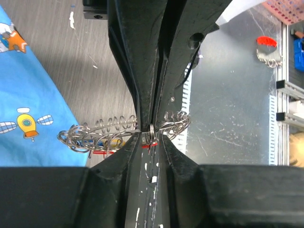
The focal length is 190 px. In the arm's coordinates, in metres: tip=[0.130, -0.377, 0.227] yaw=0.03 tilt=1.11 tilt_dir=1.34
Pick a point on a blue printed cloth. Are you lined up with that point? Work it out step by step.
Blue printed cloth: pixel (28, 109)
Where the gripper would land if lowered vertically: (149, 136)
Error right in the picture ≈ -0.105 m
Error up in the picture ≈ 0.045 m
Picture right, in the arm's axes = (cos(yaw), sin(yaw)) = (cos(0.03), sin(0.03)) = (1.000, 0.030)
Picture up, in the arm's axes = (-sin(yaw), cos(yaw)) = (-0.030, 1.000)
Move = error right × picture right + error up × picture up = -0.105 × (1.000, 0.030) + 0.045 × (-0.030, 1.000) = (-0.106, 0.042) m
Target = tip + move = (0.130, -0.377) + (-0.106, 0.042) = (0.024, -0.335) m
Distance to move = √((-0.106)² + 0.042²) = 0.114 m
Lined up (within 0.02 m)? 0.114 ≥ 0.02, so no
